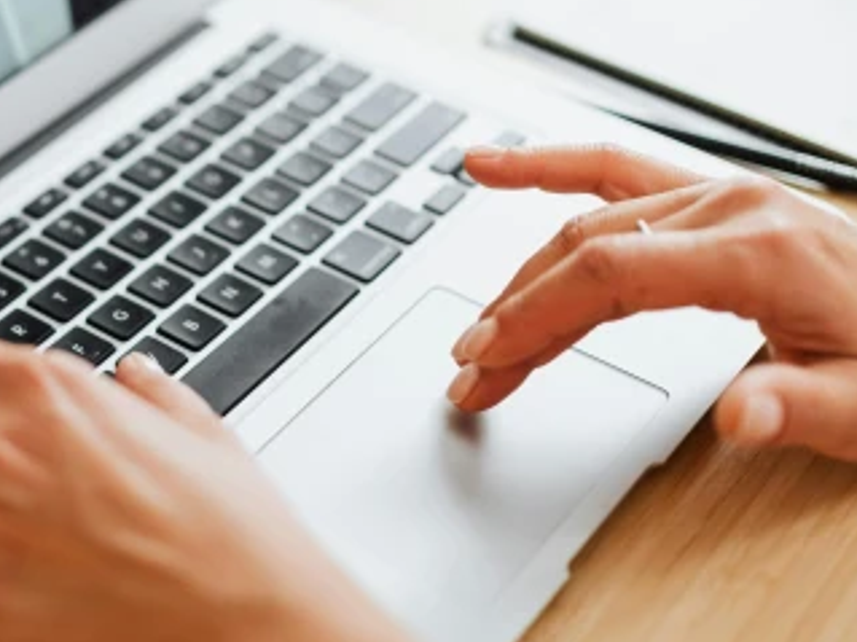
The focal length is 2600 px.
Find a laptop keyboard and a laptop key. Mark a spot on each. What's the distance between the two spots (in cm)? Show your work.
Laptop keyboard: at (184, 237), depth ≈ 71.9 cm
Laptop key: at (269, 339), depth ≈ 68.7 cm
Difference in the image plane ≈ 3.5 cm
Depth difference = 71.9 − 68.7 = 3.2 cm
Straight-line distance = √(difference in the image plane² + depth difference²) = √(3.5² + 3.2²) = 4.7 cm
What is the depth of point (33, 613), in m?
0.58
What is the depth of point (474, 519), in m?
0.64
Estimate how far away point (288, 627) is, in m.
0.56
